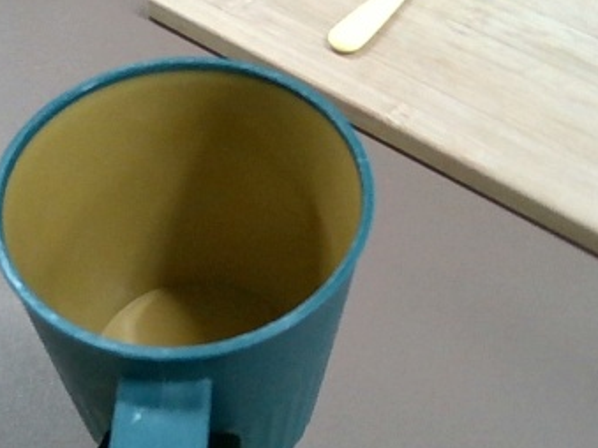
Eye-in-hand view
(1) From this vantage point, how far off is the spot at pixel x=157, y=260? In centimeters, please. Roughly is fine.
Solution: approximately 22 cm
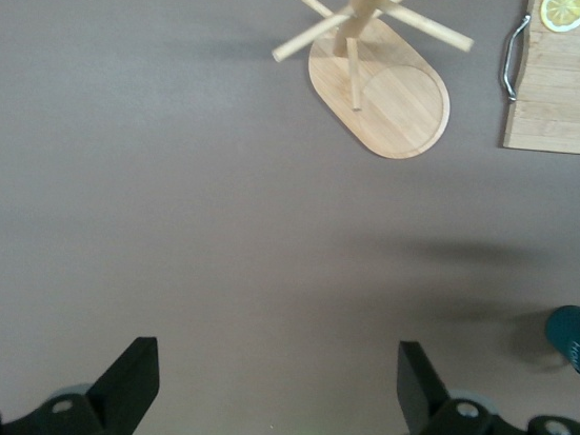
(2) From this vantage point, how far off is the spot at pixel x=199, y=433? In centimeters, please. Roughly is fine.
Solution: approximately 70 cm
